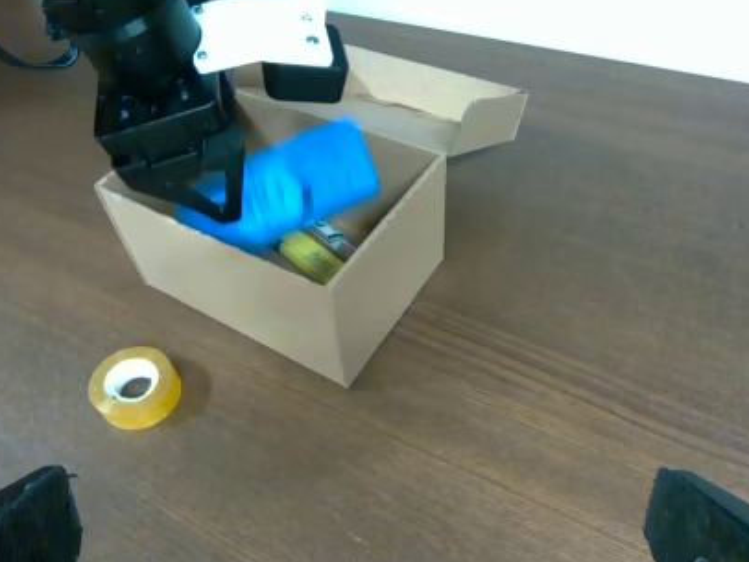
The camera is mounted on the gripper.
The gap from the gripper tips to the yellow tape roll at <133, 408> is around 33cm.
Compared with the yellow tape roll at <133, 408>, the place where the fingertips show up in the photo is lower.
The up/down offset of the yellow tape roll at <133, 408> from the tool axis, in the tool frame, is 16cm down.
